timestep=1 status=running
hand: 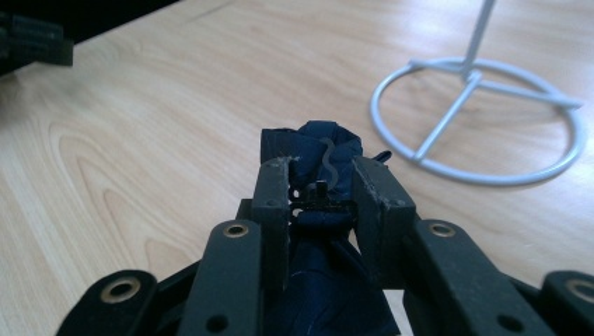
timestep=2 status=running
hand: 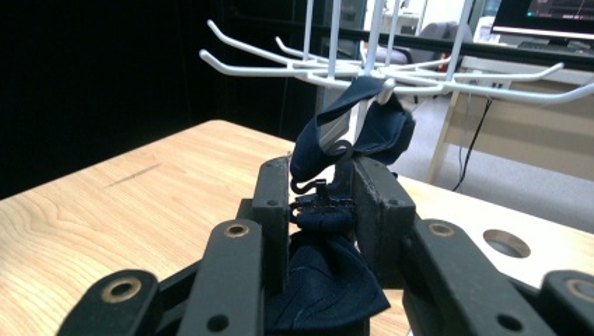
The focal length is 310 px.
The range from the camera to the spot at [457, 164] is 158.9 cm.
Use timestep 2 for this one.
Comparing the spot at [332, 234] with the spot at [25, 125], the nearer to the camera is the spot at [332, 234].
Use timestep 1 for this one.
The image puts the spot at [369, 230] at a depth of 8.4 cm.
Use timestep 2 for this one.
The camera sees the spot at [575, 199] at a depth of 166.4 cm.
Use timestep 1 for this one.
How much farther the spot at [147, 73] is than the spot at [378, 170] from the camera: 21.2 cm.
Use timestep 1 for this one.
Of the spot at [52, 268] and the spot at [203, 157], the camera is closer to the spot at [52, 268].
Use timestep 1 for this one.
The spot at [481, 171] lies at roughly 18.5 cm from the camera.
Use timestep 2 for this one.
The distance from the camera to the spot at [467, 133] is 136.5 cm.
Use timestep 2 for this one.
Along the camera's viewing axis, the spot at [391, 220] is 7.6 cm out.
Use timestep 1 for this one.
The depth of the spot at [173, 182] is 20.5 cm.
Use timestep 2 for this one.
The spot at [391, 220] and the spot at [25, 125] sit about 122.9 cm from each other.
